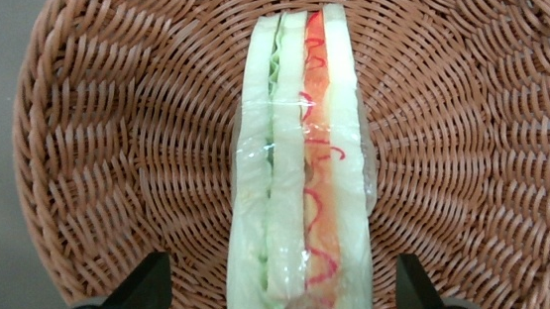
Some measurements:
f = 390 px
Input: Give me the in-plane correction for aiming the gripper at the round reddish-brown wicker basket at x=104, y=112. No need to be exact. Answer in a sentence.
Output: In the wrist camera view, aligning the jaws with the round reddish-brown wicker basket at x=104, y=112 takes a move of 4 inches left and 2 inches up.
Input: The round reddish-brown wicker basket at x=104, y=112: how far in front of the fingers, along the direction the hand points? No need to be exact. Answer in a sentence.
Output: Along the tool axis, the round reddish-brown wicker basket at x=104, y=112 sits beyond the tool tip by 2 inches.
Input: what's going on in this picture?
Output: a sandwich in clear wrap is sitting in a round woven wicker basket, with two dark gripper fingers showing at the bottom edge.
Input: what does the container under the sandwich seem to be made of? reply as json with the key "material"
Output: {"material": "wicker"}
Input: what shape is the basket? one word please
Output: round
